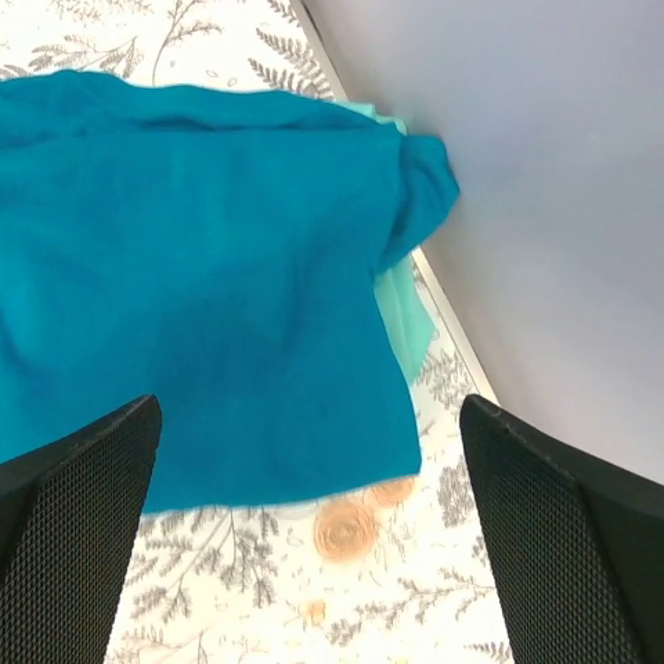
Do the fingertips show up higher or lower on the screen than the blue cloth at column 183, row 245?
lower
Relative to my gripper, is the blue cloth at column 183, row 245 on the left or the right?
left
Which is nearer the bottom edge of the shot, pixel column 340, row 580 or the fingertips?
pixel column 340, row 580
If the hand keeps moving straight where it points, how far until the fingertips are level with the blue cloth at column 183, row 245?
around 13 cm
